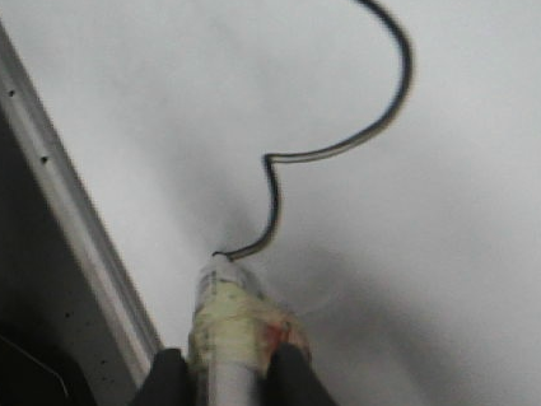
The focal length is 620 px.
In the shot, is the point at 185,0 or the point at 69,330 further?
the point at 69,330

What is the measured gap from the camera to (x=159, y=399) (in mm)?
91

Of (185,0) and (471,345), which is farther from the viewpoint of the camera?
(185,0)

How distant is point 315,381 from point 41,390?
3.574ft

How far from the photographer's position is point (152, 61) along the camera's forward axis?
204 mm

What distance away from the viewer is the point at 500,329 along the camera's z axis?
0.153 m

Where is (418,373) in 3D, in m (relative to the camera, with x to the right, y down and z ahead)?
(0.039, 0.045, 0.166)

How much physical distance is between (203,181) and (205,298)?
73 millimetres

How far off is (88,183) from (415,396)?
0.137 metres

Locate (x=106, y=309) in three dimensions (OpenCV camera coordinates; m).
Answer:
(-0.059, 0.039, 0.221)

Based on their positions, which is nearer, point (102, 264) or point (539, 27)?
point (539, 27)

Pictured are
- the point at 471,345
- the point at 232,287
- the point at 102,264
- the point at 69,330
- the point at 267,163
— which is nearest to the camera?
the point at 232,287

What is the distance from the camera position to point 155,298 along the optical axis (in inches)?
8.53

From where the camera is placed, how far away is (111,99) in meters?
0.217

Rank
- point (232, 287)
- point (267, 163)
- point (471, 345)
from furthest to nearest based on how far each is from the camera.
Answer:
point (267, 163) → point (471, 345) → point (232, 287)

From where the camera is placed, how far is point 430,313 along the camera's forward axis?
0.162m

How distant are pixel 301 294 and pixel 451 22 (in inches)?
3.27

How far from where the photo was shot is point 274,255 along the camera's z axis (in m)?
0.187

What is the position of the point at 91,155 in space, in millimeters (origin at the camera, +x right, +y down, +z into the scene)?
(-66, -17, 227)

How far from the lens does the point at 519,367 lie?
15.1cm

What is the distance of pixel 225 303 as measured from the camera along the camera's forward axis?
124mm

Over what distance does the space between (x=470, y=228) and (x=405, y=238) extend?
0.017 meters

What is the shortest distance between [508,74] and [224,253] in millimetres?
95
